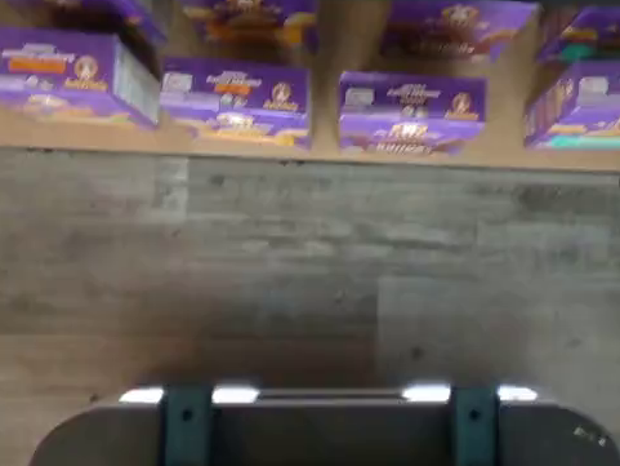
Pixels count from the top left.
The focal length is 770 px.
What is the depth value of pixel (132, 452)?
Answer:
It's about 26.2 inches away.
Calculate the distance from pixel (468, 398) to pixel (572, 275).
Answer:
It comes to 16.5 inches.
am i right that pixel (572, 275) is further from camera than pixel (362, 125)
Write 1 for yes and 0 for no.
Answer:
1
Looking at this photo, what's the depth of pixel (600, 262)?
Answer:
Roughly 38.9 inches from the viewpoint.
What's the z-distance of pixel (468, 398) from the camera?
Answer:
Somewhere near 25.0 inches.
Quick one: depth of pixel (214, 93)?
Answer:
Roughly 28.8 inches from the viewpoint.
